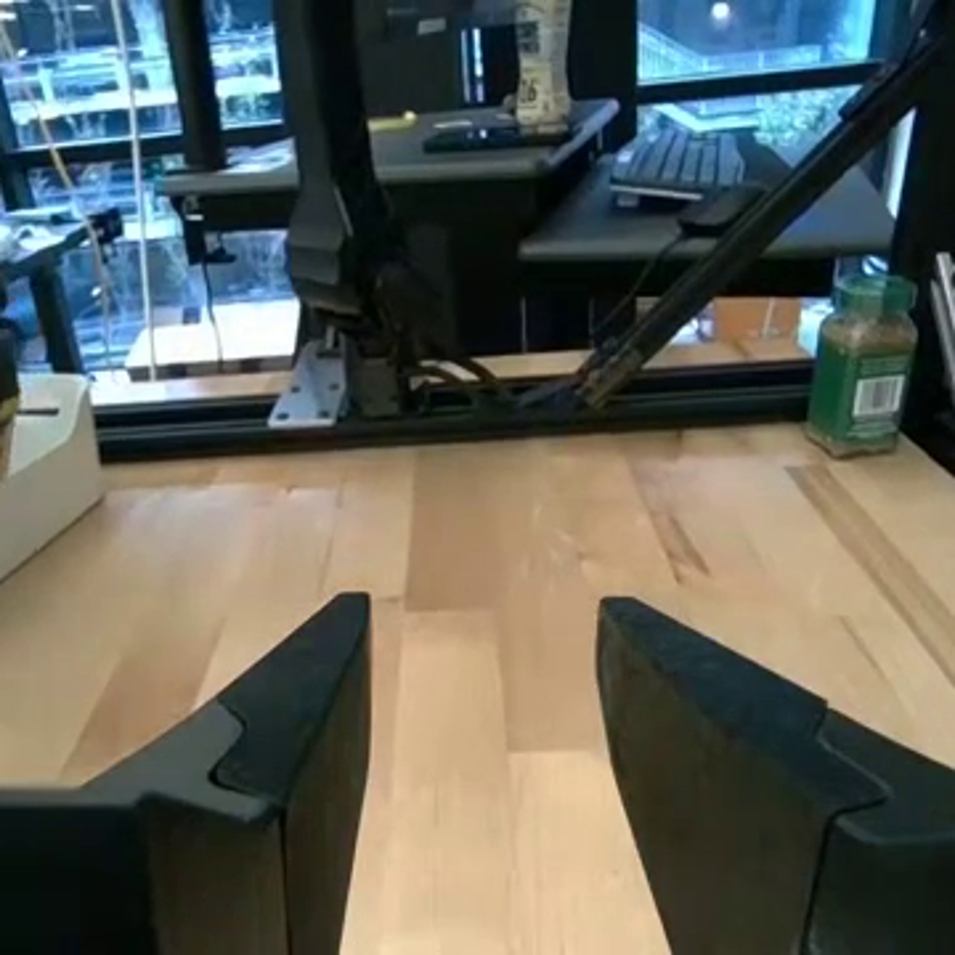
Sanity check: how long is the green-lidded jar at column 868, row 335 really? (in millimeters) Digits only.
109

